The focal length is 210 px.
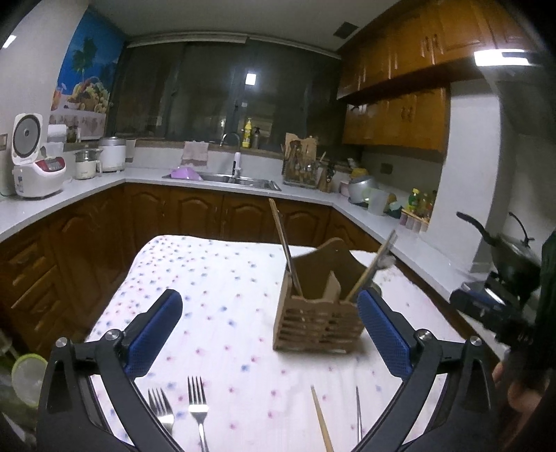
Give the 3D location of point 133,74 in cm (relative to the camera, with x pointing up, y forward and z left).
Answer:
(157.7, 144.8, 138.2)

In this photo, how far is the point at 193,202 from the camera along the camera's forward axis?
1.29m

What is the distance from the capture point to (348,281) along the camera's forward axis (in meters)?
0.33

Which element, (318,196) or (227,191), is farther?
(318,196)

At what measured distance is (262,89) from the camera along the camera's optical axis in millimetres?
1707

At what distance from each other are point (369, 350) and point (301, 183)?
151.7 cm

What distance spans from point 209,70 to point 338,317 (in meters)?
2.19

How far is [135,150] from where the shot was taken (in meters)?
1.60

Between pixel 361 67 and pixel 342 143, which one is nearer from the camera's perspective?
pixel 361 67

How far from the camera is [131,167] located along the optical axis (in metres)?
1.64

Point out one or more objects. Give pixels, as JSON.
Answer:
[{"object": "wooden chopstick", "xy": [321, 421]}]

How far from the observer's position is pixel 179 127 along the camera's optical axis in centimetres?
173.7

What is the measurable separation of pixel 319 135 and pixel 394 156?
2.458 ft

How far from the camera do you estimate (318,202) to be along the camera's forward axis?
138.0 centimetres

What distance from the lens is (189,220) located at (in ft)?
4.36

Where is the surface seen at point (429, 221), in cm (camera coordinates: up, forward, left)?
(3.6, 92.1, -87.5)

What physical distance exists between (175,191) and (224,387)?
4.045 feet

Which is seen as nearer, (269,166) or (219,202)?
(219,202)
